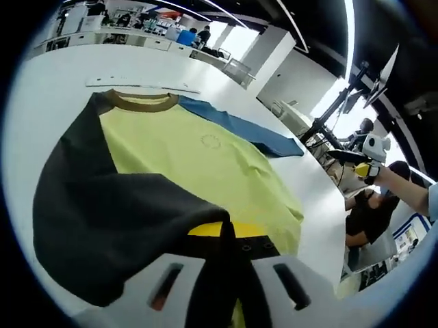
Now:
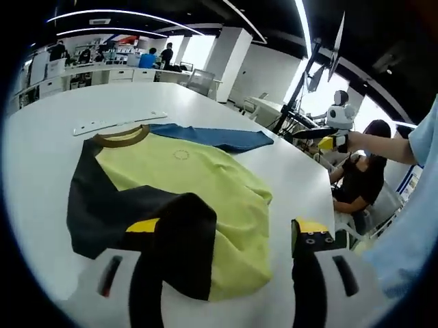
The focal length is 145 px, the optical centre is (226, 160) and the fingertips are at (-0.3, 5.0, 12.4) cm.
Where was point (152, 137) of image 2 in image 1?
[179, 110]
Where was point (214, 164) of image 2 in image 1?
[249, 164]
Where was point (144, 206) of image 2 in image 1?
[151, 209]
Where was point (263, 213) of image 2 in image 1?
[294, 238]
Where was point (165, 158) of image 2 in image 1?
[191, 141]
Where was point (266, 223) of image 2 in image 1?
[295, 252]
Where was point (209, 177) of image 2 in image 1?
[241, 179]
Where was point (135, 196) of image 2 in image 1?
[137, 188]
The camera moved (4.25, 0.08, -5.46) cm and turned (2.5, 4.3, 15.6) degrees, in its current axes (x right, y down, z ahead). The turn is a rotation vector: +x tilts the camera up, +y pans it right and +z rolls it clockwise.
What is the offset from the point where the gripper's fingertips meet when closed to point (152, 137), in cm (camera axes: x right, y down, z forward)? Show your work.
Same point in image 1: (179, 110)
Lens distortion: small
Corrected for the turn = (179, 110) rotated by (-2.5, -4.3, -15.6) degrees = (156, 132)
Shift in y = 132 - 137 = -5 px, too small to triangulate
Depth by eye ≈ 28.1 cm
Right of the camera ≈ -16.0 cm
Down from the camera ≈ -4.9 cm
From the fingertips = (right, down, depth) - fingertips = (-16.0, -4.9, 28.1) - (-0.3, 5.0, 12.4) = (-15.7, -9.9, 15.7) cm
If I closed now, would that point be between the fingertips? no
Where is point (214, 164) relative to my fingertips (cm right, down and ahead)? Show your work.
Same point in image 1: (249, 164)
Lens distortion: small
Corrected for the turn = (249, 164) rotated by (-2.5, -4.3, -15.6) degrees = (239, 165)
Shift in x = 239 - 214 = 25 px
Pixels from centre = 239 - 226 = 13 px
Depth = (focal length · move right - pixels from centre · move ahead) / shift = (145 · 4.25 - 13 · (-5.46)) / 25 = (616.25 - (-70.98)) / 25 = 687.23 / 25 = 27.5 cm
Right of the camera = (x - centre x) · depth / focal length = (214 - 226) · 27.5 / 145 = -2.3 cm
Down from the camera = (y - centre y) · depth / focal length = (164 - 160) · 27.5 / 145 = 0.8 cm
From the fingertips = (right, down, depth) - fingertips = (-2.3, 0.8, 27.5) - (-0.3, 5.0, 12.4) = (-2.0, -4.2, 15.1) cm
If I closed now, would that point be between the fingertips? no
